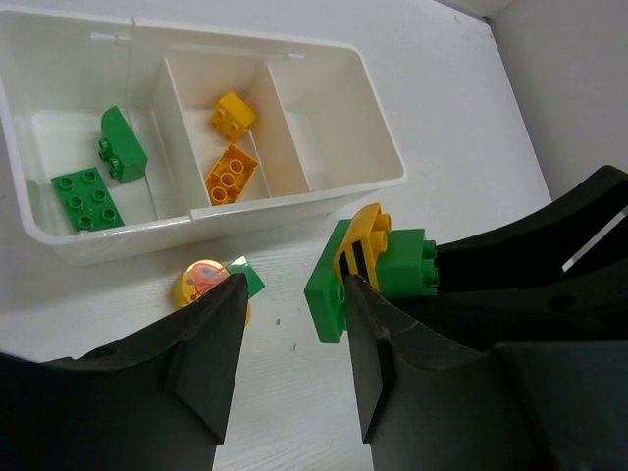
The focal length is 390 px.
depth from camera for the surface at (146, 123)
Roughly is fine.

approx. 13 inches

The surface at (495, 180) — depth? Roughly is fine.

approx. 23 inches

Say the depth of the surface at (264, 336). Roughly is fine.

approx. 13 inches

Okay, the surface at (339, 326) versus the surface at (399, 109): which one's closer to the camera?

the surface at (339, 326)

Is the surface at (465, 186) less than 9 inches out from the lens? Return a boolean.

false

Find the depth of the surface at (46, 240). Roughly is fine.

approx. 7 inches

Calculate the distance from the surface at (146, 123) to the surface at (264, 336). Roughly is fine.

approx. 8 inches

